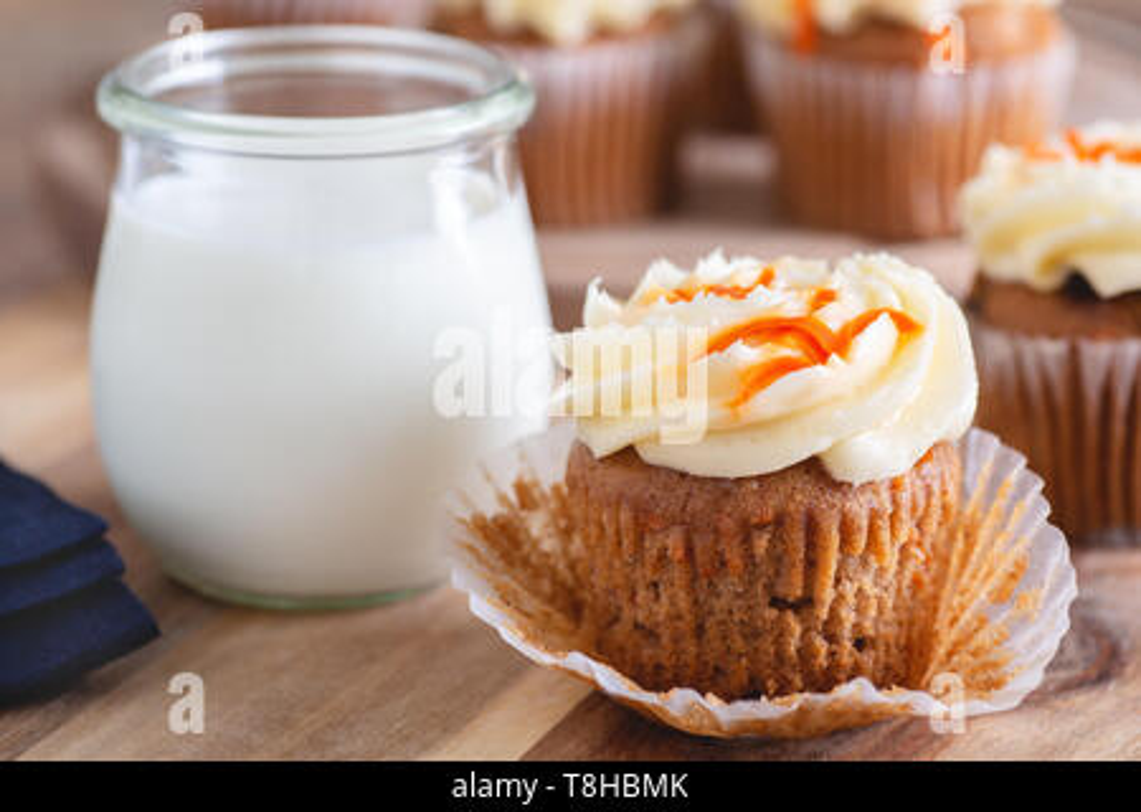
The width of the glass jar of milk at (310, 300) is 7.7 centimeters.
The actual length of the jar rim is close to 7.5 centimeters.
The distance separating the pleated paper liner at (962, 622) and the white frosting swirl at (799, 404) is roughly 5.7 centimeters.
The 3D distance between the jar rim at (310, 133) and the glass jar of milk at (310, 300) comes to 2.9 centimeters.
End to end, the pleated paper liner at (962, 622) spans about 10.4 centimeters.
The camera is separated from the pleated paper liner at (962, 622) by 43.4 centimeters.
